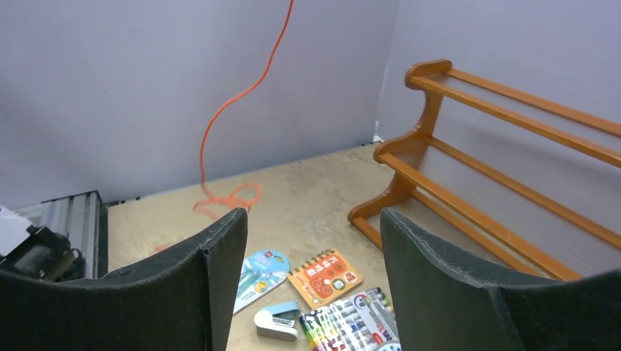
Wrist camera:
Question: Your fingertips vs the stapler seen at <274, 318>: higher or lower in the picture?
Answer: In the picture, the fingertips appear higher than the stapler seen at <274, 318>.

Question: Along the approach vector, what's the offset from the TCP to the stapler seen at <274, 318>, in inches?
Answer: 1.8 in or so.

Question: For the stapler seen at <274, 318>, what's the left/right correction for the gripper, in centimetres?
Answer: Around 5.7 cm left.

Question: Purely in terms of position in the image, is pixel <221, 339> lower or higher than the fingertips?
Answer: Pixel <221, 339> is lower in the image.

